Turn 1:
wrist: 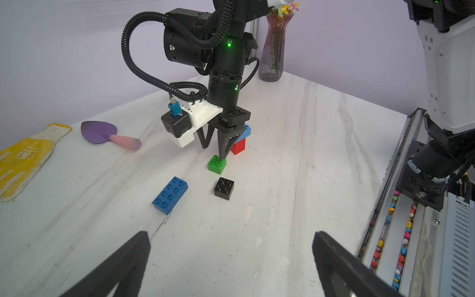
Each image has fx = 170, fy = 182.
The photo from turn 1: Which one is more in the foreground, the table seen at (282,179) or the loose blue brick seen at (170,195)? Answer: The loose blue brick.
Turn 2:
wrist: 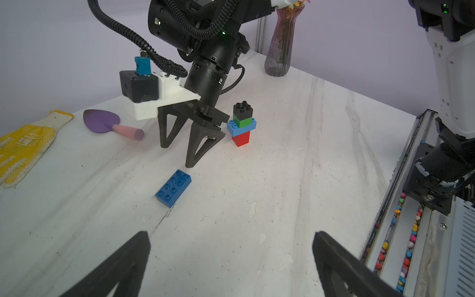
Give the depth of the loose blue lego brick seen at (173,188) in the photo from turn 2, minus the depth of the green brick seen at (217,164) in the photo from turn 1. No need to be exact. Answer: -62 mm.
